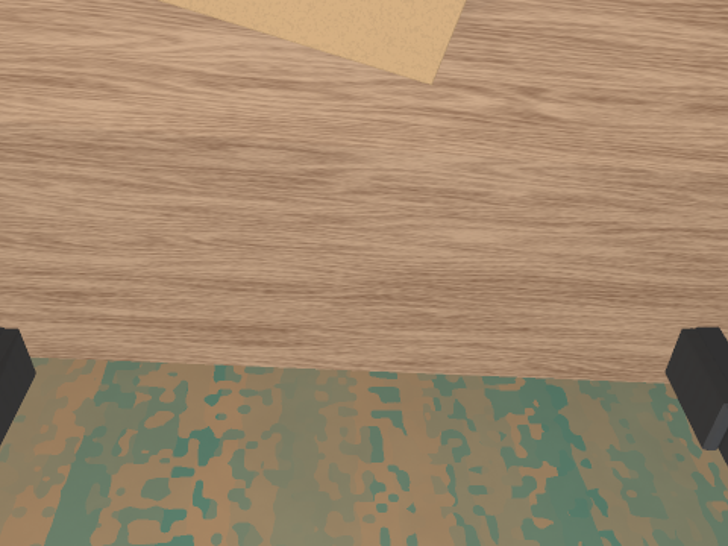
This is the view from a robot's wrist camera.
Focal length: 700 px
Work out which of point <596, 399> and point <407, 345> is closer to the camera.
Point <407, 345>
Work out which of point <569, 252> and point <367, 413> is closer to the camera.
Point <569, 252>
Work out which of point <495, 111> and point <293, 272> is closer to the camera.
Point <495, 111>
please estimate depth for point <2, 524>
21.4 inches
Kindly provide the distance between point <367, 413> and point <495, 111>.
13.3 inches
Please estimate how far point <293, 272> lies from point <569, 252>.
8.2 inches
